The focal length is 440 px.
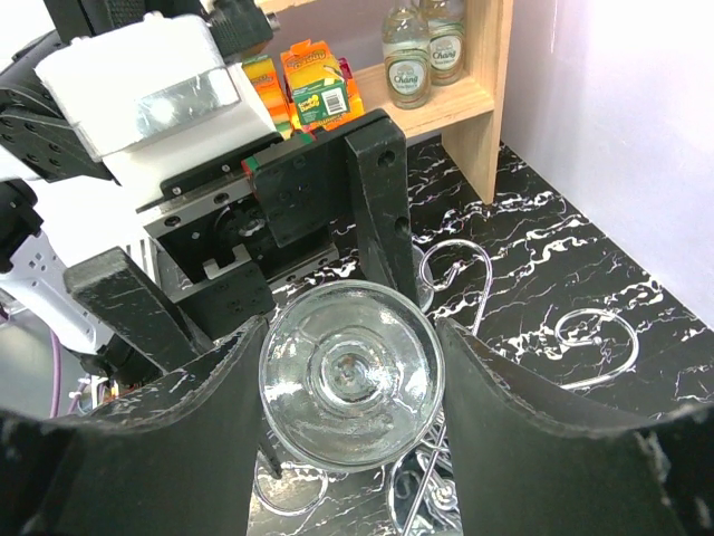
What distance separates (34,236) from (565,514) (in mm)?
543

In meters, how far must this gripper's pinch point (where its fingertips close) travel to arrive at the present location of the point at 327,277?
0.620

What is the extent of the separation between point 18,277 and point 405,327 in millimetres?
479

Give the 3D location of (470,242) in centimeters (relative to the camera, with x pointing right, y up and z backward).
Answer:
(19.0, 5.2, -76.2)

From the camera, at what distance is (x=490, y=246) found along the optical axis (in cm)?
75.2

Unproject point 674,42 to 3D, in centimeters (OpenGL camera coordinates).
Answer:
(34.9, 25.6, -48.3)

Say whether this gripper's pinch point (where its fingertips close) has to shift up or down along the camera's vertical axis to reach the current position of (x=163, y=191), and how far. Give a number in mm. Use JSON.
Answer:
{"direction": "up", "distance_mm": 49}

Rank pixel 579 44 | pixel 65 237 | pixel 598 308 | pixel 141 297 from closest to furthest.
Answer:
pixel 141 297, pixel 579 44, pixel 598 308, pixel 65 237

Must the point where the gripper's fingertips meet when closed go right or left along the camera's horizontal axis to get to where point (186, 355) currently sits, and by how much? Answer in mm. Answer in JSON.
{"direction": "left", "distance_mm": 68}

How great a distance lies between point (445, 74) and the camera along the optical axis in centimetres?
66.1

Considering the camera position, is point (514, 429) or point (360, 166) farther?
point (360, 166)

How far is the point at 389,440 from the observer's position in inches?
4.89

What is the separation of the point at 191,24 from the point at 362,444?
0.121 meters

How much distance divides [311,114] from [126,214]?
0.482 metres

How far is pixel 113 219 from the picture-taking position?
84.6 centimetres

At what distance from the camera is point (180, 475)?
6.7 centimetres

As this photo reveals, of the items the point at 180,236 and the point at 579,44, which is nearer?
the point at 180,236

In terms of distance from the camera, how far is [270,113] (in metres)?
0.632

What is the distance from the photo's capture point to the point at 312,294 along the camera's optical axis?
0.447 feet

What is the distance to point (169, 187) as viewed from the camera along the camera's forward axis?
0.157m

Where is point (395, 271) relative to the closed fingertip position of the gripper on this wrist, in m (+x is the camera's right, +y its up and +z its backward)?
(0.017, 0.020, -0.044)

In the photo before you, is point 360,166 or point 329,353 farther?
point 360,166

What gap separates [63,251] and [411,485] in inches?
30.71

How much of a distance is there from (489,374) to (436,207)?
75.7cm

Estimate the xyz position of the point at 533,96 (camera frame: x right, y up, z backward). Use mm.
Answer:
(295, 301, -742)

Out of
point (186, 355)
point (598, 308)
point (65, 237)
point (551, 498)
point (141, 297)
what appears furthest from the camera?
point (65, 237)

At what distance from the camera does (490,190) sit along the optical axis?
782 millimetres
